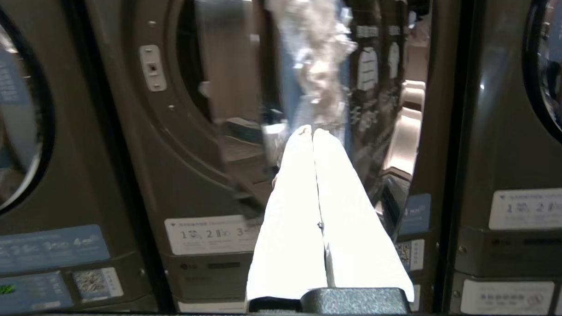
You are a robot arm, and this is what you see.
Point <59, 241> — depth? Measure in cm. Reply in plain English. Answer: I'd estimate 65.9 cm.
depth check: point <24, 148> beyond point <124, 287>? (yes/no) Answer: No
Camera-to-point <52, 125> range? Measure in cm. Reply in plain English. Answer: That's 57.0 cm.
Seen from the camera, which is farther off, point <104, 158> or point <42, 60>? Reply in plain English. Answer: Point <104, 158>, I'd say.
